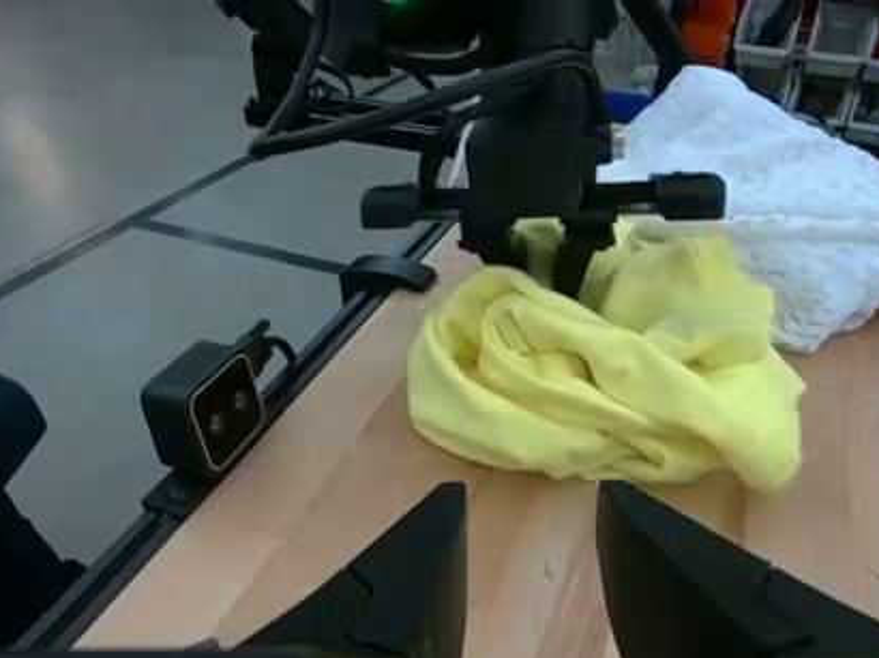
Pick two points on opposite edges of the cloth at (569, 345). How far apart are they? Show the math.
Actual span ≈ 17.8 cm
Edges: (418, 335), (786, 360)
Span in the image = √((786 - 418)² + (360 - 335)²) = 369 px
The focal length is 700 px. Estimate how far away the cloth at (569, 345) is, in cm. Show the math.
Depth = focal length × actual span / span in the image = 700 × 17.8 / 369 = 33.8 cm
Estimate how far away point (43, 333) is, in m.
1.81
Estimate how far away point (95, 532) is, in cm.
130.9
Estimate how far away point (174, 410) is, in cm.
29.2
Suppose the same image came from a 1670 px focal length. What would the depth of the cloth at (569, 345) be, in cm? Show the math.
Depth = focal length × actual span / span in the image = 1670 × 17.8 / 369 = 80.6 cm
